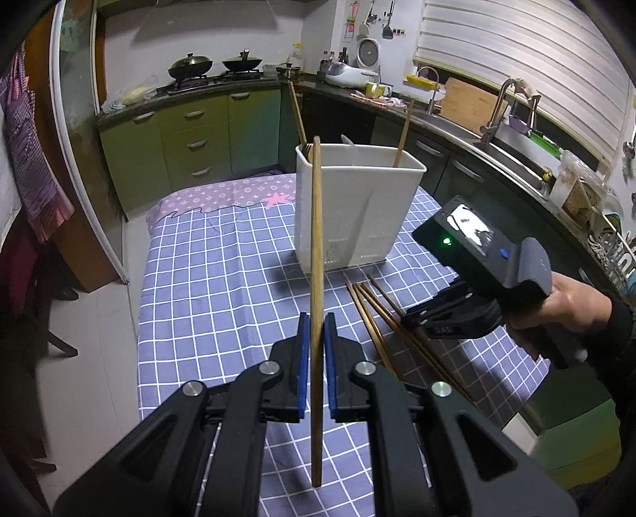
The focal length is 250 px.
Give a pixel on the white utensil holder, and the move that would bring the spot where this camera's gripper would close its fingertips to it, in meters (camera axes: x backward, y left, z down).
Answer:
(353, 211), offset (-0.136, -0.044, -0.090)

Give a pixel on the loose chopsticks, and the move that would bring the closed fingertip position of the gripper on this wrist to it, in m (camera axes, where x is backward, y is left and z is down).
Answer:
(381, 314), offset (-0.167, -0.085, 0.033)

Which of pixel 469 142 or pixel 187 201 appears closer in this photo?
pixel 187 201

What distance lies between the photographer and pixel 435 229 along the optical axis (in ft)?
0.56

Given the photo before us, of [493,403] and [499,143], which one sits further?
[499,143]

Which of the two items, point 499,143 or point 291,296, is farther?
point 499,143

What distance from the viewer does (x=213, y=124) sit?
1.35 metres

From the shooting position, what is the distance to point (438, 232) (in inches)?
6.65

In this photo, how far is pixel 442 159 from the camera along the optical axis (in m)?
0.79

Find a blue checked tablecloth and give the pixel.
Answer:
[222,286]

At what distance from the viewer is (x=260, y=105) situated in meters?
1.43

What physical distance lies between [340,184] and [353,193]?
20 mm

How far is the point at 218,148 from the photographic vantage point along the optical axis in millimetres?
1497

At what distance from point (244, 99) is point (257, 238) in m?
1.48

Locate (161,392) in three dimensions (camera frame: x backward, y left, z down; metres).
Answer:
(-0.196, 0.164, 0.141)

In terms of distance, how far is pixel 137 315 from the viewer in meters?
0.96

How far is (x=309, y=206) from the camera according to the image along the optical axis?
251 millimetres

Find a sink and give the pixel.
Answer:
[508,158]

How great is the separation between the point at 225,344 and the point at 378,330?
7.01 inches

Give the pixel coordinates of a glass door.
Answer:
(75,159)

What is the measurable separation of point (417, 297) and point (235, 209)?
333mm

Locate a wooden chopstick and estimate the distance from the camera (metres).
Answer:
(316, 247), 0.150 metres

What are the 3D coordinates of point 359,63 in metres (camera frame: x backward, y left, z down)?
(-1.321, -0.327, -1.434)
